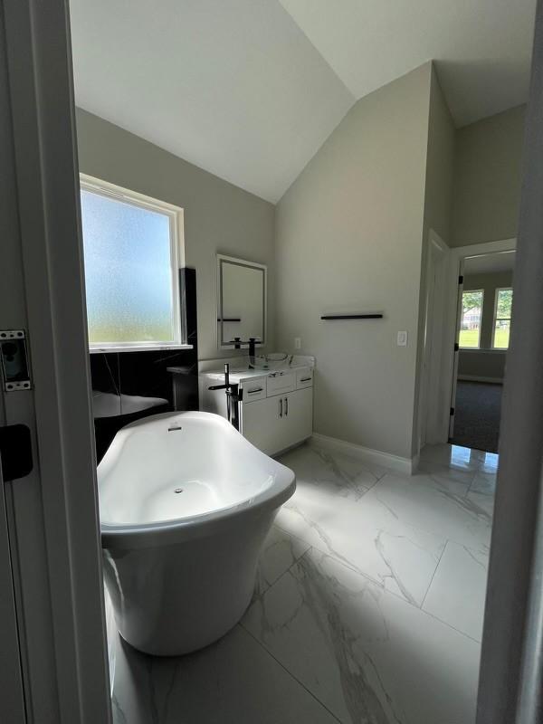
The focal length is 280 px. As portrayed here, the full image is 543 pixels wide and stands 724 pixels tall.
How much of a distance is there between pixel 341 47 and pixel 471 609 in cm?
336

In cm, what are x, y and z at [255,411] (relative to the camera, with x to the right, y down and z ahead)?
(-13, 40, 229)

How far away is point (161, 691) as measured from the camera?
0.94 meters

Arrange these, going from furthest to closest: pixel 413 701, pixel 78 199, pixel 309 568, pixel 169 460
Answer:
1. pixel 169 460
2. pixel 309 568
3. pixel 413 701
4. pixel 78 199

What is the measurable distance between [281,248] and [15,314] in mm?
2871

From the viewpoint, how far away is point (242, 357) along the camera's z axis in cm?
284

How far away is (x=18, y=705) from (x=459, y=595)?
5.25 ft

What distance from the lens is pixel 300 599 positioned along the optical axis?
126 cm

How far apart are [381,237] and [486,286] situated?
209 inches

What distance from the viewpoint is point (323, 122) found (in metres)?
2.47

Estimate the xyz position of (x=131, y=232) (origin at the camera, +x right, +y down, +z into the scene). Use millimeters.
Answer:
(-1014, -942, 2064)

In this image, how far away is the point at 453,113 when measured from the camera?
2.55 m

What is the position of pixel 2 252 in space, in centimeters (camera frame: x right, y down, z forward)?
(-45, -18, 47)

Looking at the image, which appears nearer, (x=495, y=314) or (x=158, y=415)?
(x=158, y=415)

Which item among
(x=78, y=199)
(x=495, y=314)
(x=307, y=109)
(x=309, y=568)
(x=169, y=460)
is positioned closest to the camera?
(x=78, y=199)

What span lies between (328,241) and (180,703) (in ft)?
9.76

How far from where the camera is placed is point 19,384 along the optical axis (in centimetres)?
49

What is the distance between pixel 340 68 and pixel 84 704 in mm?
3427

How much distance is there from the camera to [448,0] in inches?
65.9

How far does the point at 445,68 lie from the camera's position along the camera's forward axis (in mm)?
2092

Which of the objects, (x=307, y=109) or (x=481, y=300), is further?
(x=481, y=300)

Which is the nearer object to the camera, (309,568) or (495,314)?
(309,568)

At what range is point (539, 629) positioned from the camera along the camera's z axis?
0.98ft
